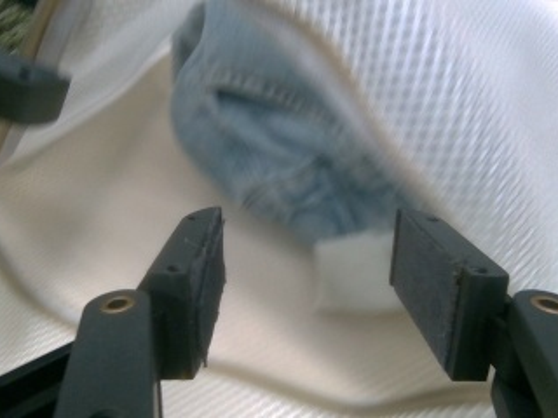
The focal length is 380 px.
Q1. Estimate the camera's range to the blue denim garment at [279, 157]. (in centimeters)
(Use "absent" if it's out of view.)
A1. 20.0 cm.

